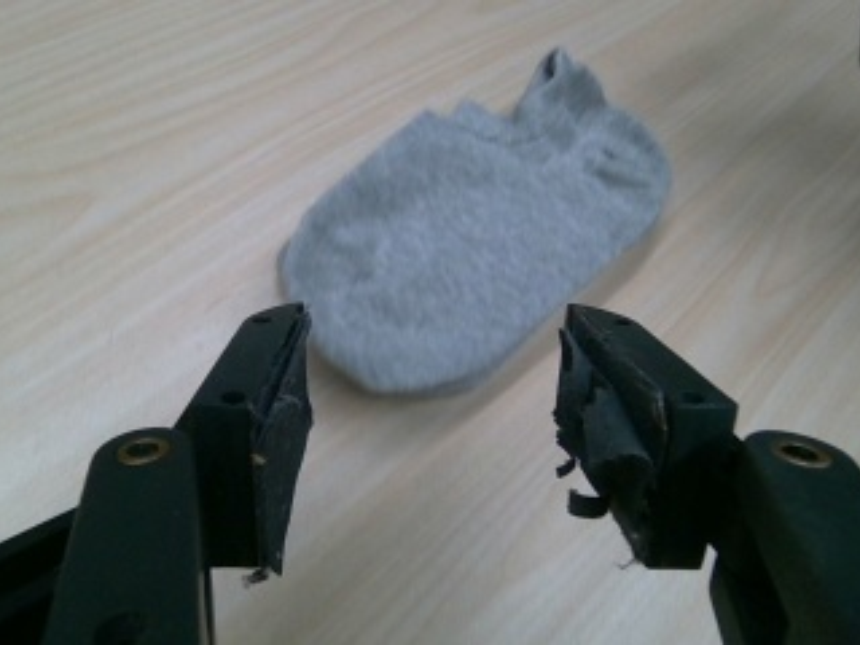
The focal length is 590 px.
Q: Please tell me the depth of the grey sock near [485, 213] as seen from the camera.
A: Roughly 195 millimetres.
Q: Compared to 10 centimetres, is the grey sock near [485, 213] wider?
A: no
